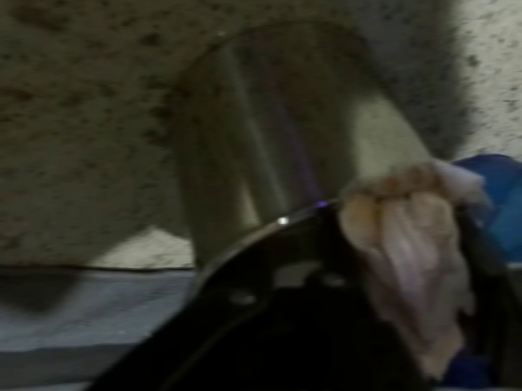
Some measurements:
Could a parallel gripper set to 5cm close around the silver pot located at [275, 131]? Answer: Nope.
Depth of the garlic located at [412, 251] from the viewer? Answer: 14.7cm.
